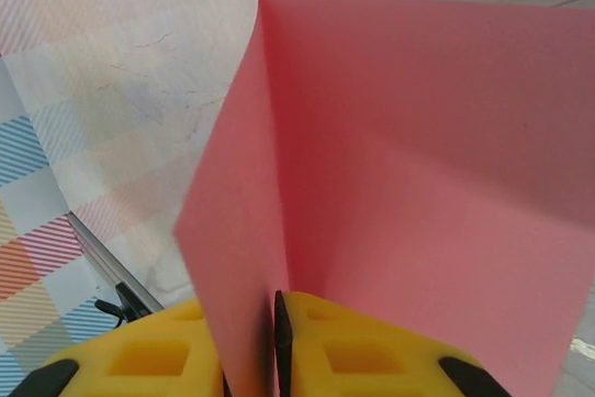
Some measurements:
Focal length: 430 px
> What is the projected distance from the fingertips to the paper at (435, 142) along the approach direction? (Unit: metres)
~0.025 m
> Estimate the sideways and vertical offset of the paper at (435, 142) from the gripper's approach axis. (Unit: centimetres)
right by 4.3 cm / up by 2.9 cm
